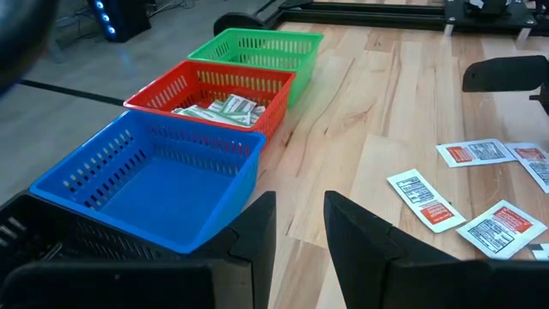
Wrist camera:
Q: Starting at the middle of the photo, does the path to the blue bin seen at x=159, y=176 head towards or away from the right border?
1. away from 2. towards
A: 1
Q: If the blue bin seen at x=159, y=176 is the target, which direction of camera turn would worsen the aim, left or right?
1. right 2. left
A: 1
